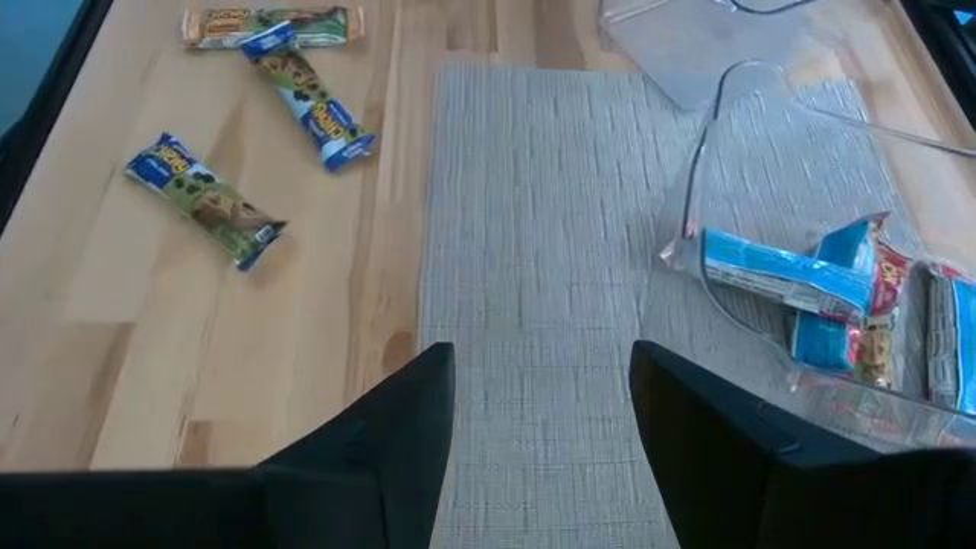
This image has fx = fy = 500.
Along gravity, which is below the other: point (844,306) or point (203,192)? point (203,192)
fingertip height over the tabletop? approx. 19 cm
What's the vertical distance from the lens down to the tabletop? approx. 29 cm
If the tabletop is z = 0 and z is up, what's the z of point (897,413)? approx. 2 cm
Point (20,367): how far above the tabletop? approx. 0 cm
